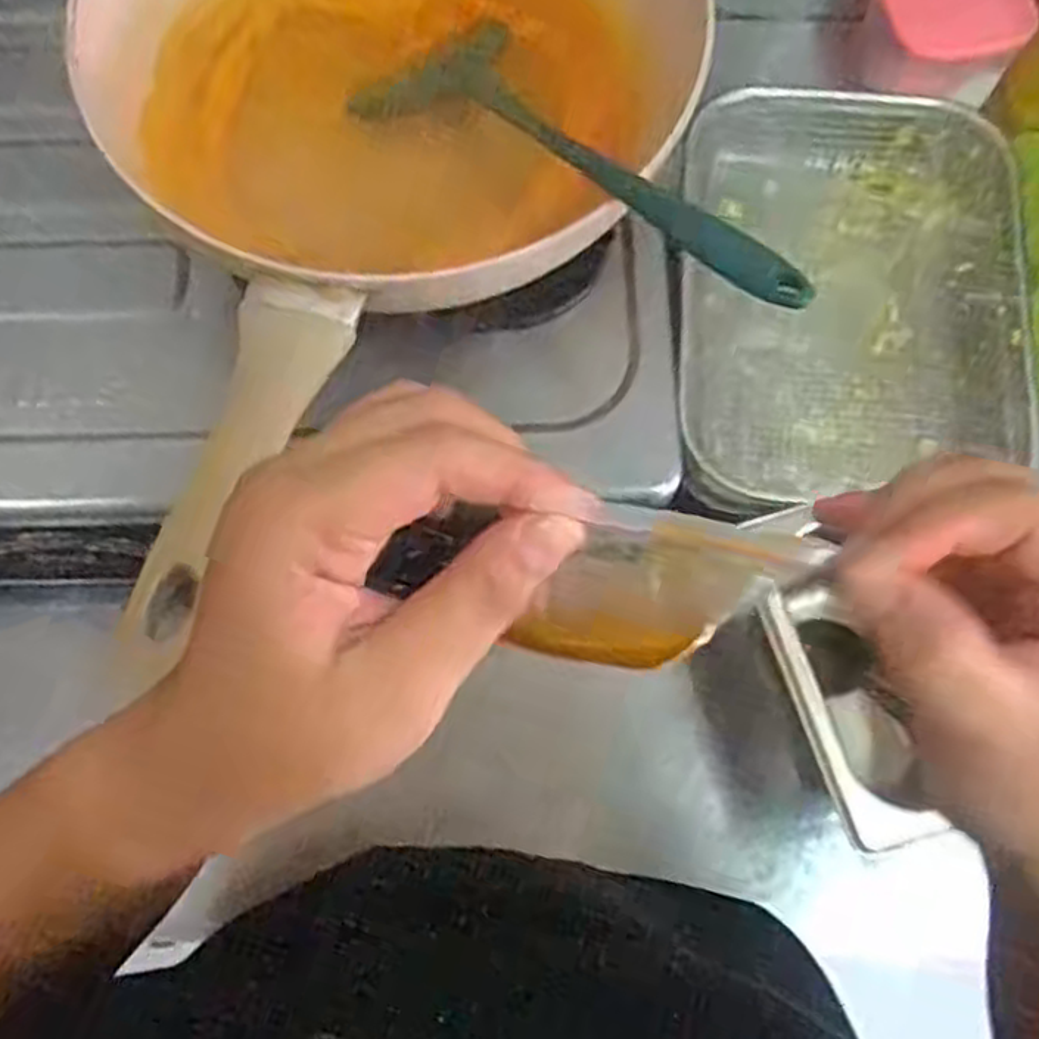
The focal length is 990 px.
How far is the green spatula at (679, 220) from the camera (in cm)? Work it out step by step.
Edges: (359, 88), (815, 294)
Actual size ~ 22.4 cm
Size in pixels = sqrt((815 - 359)**2 + (294 - 88)**2) = 500 px
Depth = focal length * actual size / size in pixels = 990 * 22.4 / 500 = 44.4 cm
